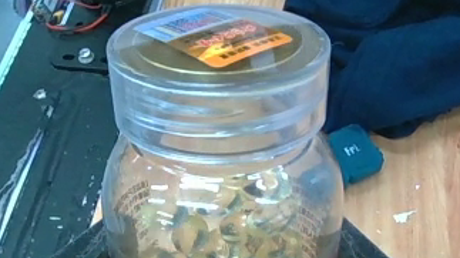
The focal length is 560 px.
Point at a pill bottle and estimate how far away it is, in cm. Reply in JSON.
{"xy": [222, 187], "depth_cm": 9.4}
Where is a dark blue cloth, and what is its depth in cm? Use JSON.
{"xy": [437, 17], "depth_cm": 42.8}
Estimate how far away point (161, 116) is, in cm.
8.6
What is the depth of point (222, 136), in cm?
8.7
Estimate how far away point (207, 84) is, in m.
0.083
